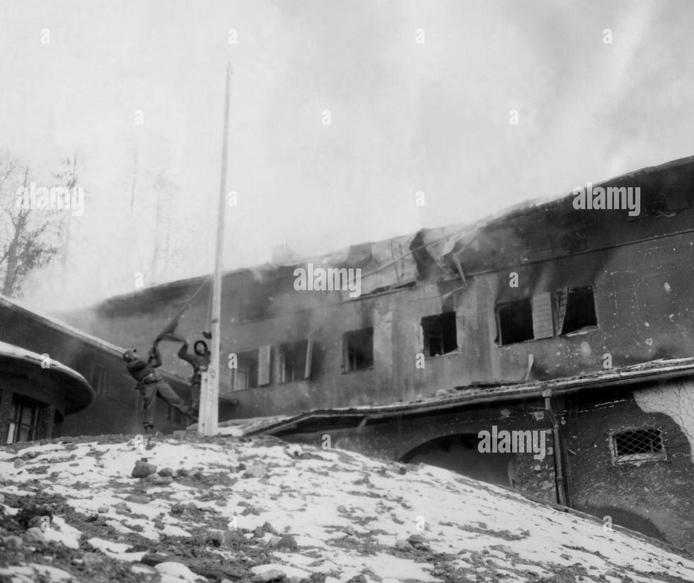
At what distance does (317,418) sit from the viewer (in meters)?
17.6

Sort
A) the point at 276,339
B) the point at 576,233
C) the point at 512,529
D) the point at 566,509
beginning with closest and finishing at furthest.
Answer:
1. the point at 512,529
2. the point at 566,509
3. the point at 576,233
4. the point at 276,339

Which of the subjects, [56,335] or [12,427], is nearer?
[12,427]

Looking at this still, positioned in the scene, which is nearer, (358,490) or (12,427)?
(358,490)

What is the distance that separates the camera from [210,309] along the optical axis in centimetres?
2327

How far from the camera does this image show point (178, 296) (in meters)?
23.7

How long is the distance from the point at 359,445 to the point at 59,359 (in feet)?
23.4

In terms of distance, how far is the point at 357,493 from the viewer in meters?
10.2

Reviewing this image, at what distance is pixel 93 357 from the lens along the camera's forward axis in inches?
778

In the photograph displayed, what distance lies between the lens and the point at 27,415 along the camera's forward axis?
1550 cm

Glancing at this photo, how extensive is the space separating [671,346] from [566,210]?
371 cm

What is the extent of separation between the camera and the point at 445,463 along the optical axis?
56.5ft

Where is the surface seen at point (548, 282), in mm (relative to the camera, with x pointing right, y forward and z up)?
(4506, 18699, 200)

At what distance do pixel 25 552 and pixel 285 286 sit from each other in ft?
55.1

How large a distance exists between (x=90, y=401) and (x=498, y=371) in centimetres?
895

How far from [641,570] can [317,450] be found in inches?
191

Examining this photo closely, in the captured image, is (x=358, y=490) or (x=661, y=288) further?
(x=661, y=288)

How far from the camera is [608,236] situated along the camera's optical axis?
18075mm

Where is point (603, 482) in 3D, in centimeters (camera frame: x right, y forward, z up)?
(457, 1484, -340)

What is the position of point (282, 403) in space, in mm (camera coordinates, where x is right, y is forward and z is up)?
(-1681, 21627, -2930)

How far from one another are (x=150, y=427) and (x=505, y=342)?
9596 millimetres

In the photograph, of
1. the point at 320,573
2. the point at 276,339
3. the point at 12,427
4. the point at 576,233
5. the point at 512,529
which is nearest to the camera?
the point at 320,573

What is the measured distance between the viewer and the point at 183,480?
952cm
